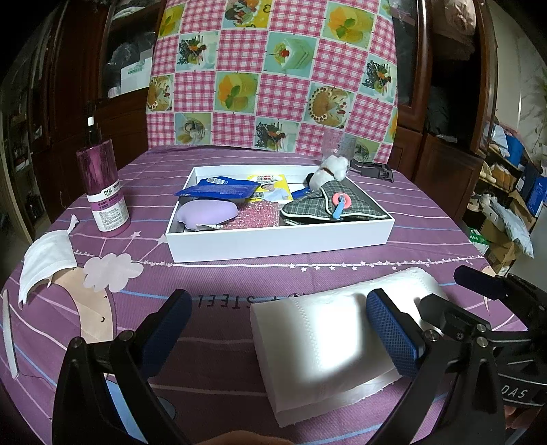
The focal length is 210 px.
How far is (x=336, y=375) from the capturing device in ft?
0.281

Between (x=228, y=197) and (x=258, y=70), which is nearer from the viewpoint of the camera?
(x=228, y=197)

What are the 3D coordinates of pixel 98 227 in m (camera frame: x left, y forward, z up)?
(0.259, 0.220, 0.004)

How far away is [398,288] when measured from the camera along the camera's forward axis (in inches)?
4.89

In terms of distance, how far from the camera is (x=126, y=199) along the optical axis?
0.318 metres

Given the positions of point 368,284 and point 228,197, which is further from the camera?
point 228,197

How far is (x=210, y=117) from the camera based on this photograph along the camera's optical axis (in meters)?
0.512

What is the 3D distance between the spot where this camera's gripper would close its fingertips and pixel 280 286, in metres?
0.069

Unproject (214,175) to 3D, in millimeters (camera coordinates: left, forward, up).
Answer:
(113, 350, 96)

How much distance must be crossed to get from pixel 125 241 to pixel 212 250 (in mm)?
138

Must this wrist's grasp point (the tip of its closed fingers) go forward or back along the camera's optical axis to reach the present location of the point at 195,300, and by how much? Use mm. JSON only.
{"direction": "forward", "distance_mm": 43}

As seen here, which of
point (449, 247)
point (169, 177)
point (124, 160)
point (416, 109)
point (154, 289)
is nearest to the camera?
point (154, 289)

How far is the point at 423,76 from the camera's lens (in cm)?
39.9

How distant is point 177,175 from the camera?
41.1 cm

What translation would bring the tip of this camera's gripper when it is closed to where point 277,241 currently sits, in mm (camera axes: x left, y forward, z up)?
(1, 86, 23)

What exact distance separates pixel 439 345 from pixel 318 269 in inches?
6.52

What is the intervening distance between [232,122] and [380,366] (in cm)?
60.3

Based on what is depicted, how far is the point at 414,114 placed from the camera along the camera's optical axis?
48.6 cm

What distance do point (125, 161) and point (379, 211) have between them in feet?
2.609

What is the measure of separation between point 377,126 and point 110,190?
2.073 ft

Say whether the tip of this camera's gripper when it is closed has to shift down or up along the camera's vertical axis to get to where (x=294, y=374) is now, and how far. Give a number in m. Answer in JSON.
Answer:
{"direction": "down", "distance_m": 0.034}

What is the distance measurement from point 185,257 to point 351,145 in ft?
1.349

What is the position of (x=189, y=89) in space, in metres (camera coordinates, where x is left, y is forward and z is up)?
(0.245, 0.449, 0.389)

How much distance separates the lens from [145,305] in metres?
0.159

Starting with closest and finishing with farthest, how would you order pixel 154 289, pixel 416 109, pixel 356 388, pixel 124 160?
pixel 356 388
pixel 154 289
pixel 416 109
pixel 124 160

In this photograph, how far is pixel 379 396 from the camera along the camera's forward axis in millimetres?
105

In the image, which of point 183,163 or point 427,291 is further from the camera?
point 183,163
